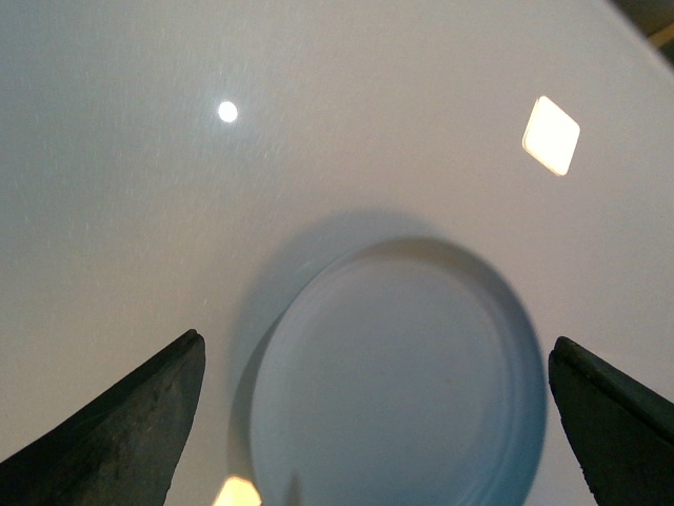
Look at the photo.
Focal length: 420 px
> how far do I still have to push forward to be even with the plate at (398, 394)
The plate at (398, 394): 4.1 inches.
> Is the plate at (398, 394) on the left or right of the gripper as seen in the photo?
right
